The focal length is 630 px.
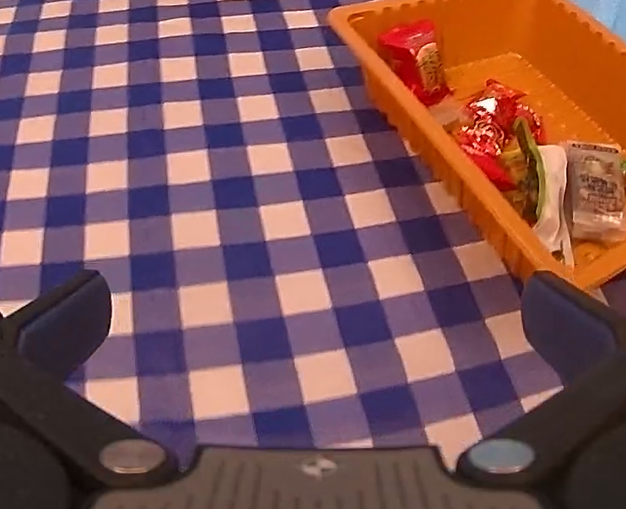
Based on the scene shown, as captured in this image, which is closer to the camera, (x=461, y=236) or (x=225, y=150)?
(x=461, y=236)

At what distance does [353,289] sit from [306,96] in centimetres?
17.6

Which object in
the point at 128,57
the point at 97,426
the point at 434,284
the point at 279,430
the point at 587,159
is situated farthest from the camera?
the point at 128,57

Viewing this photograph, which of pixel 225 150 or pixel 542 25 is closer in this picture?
pixel 225 150

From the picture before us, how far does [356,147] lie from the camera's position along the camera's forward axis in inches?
17.38

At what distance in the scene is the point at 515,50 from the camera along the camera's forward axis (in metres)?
0.519

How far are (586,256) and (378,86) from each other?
0.614 feet

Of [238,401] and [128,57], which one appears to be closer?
[238,401]

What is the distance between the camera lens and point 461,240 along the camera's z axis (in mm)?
395

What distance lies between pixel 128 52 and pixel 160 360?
11.02 inches

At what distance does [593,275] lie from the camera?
30.1 centimetres

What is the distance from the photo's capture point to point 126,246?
14.76 inches

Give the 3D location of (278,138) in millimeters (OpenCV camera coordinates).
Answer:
(-24, -82, 442)

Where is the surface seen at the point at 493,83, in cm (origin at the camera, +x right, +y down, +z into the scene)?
(14.1, -13.0, 46.5)

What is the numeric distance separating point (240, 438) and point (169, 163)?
0.199m

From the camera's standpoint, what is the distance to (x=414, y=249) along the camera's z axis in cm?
38.8

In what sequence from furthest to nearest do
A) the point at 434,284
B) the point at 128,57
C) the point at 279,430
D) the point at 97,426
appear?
the point at 128,57 > the point at 434,284 > the point at 279,430 > the point at 97,426

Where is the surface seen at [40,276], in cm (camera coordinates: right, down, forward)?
(-16.3, 1.9, 35.6)

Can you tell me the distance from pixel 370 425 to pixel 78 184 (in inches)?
9.57

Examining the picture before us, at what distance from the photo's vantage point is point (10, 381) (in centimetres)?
7.7

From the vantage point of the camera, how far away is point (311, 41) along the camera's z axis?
513 millimetres

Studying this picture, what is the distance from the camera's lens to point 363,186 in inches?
16.49

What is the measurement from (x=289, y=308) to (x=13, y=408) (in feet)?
0.943
